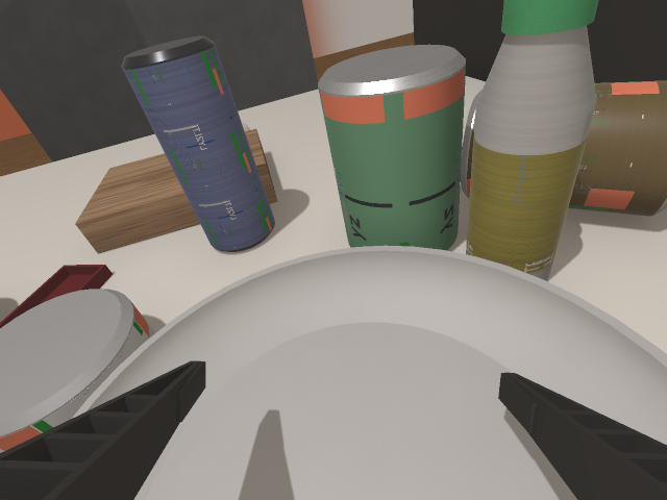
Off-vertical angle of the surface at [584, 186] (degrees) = 9
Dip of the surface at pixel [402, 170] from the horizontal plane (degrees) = 90
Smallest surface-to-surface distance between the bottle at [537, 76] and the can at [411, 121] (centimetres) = 1.0
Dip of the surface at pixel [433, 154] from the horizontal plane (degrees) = 90
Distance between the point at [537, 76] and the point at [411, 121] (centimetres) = 5.0
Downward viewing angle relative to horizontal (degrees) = 38
